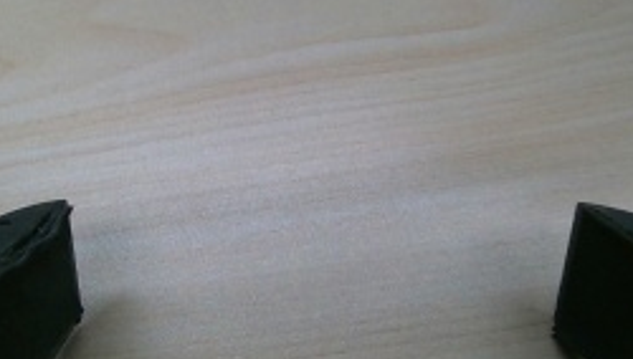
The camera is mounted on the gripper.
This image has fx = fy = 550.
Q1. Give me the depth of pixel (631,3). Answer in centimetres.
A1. 14.6 centimetres

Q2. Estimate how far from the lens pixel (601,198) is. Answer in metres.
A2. 0.118 metres

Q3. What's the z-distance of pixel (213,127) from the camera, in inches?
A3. 4.8 inches

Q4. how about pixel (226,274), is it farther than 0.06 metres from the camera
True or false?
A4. true

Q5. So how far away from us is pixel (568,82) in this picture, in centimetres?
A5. 13.2 centimetres

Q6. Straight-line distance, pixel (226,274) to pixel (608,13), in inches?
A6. 4.5 inches

